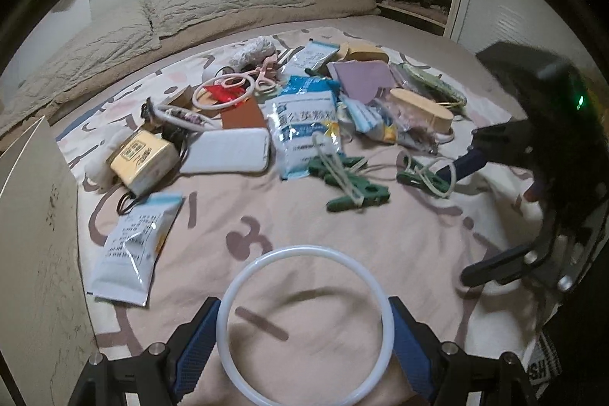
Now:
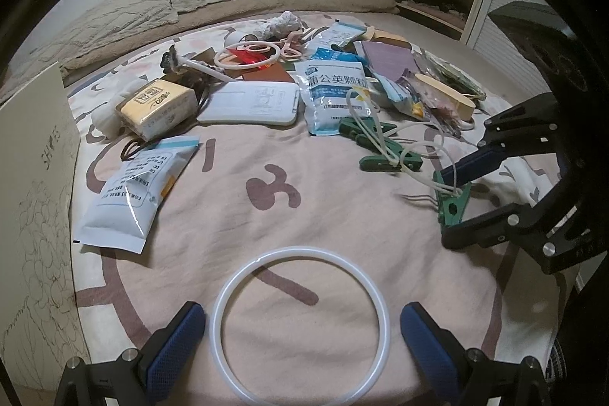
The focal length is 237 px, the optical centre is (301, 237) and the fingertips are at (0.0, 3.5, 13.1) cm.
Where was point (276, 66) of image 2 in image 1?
[251, 101]
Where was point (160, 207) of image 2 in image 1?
[156, 262]
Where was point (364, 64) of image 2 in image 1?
[335, 89]
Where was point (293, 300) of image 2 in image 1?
[268, 336]
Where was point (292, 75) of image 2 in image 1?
[264, 113]
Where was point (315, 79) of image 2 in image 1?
[284, 119]
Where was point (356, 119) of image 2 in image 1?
[323, 159]
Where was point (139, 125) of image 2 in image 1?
[128, 184]
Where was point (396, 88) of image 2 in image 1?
[367, 114]
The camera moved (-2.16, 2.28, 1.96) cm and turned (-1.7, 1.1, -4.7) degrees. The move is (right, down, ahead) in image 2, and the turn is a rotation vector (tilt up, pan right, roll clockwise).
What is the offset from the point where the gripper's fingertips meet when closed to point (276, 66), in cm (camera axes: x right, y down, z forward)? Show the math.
Match in image 1: (251, 101)
Lens distortion: too large to triangulate
Depth by eye ~ 20.9 cm
Right of the camera ~ -2.7 cm
Down from the camera ~ -18.8 cm
Offset = (right, down, depth) - fingertips = (-2.7, -18.8, 20.9) - (0.0, 3.5, 13.1) = (-2.7, -22.3, 7.8) cm
Between the fingers? no
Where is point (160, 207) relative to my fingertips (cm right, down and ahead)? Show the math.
Match in image 1: (156, 262)
Lens distortion: too large to triangulate
Depth by eye ~ 12.2 cm
Right of the camera ~ -8.3 cm
Down from the camera ~ -1.8 cm
Offset = (right, down, depth) - fingertips = (-8.3, -1.8, 12.2) - (0.0, 3.5, 13.1) = (-8.3, -5.3, -0.9) cm
Between the fingers? no
